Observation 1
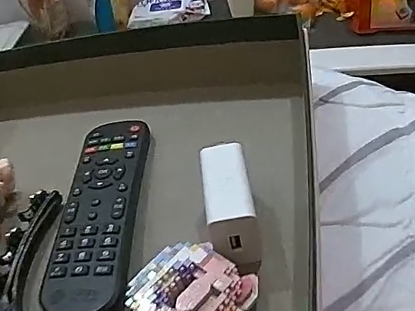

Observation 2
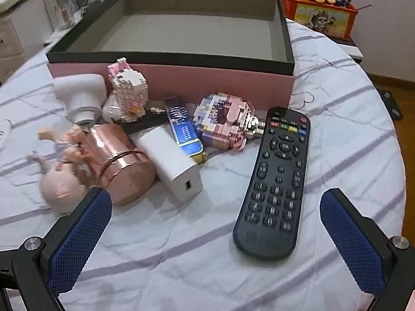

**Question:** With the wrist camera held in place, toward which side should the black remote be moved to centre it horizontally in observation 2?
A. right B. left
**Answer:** B

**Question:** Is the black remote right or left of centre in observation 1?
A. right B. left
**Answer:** B

